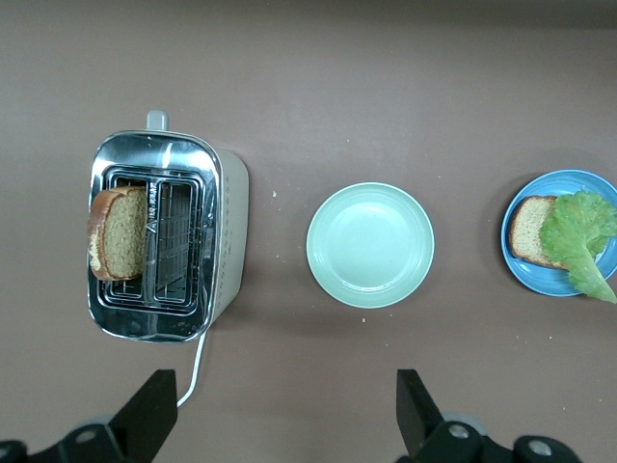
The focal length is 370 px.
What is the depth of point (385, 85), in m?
0.578
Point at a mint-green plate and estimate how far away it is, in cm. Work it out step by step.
Position in the image: (369, 240)
Edge pixels: (307, 245), (434, 245)
Apparent size = 434 - 307 = 127 px
Physical size ≈ 19.9 cm
Distance from the camera = focal length * physical size / apparent size = 370 * 19.9 / 127 = 58.0 cm
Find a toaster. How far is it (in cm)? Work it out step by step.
Position in the image: (196, 182)
Edge pixels: (163, 341), (171, 131)
Apparent size = sqrt((171 - 163)^2 + (341 - 131)^2) = 210 px
Physical size ≈ 24.4 cm
Distance from the camera = focal length * physical size / apparent size = 370 * 24.4 / 210 = 43.0 cm
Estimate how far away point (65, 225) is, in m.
0.615
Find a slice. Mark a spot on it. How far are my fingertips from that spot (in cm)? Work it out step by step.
Where the fingertips would meet: pixel (288, 377), depth ≈ 16.4 cm
Slice: pixel (119, 211), depth ≈ 40.0 cm
Forward = object depth - fingertip depth = 40.0 - 16.4 = 23.6 cm
Right of the fingertips ≈ -19.8 cm
Down from the fingertips ≈ -8.8 cm
Straight-line distance = sqrt(forward^2 + right^2 + down^2) = sqrt(23.6^2 + (-19.8)^2 + (-8.8)^2) = 32.0 cm
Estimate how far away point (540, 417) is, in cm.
63.4
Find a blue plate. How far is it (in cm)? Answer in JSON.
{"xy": [549, 282], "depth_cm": 59.4}
